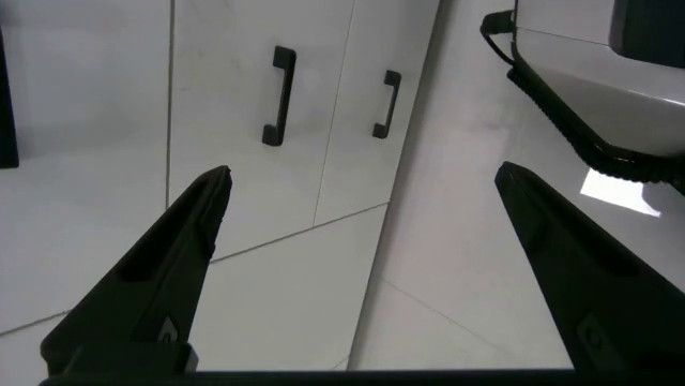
depth at the spot at (303, 312): 21in.
d(the spot at (497, 295), the spot at (224, 17)): 25in.
lens-to-spot at (560, 284) distance: 4in.
the spot at (487, 302) camera distance: 27in.
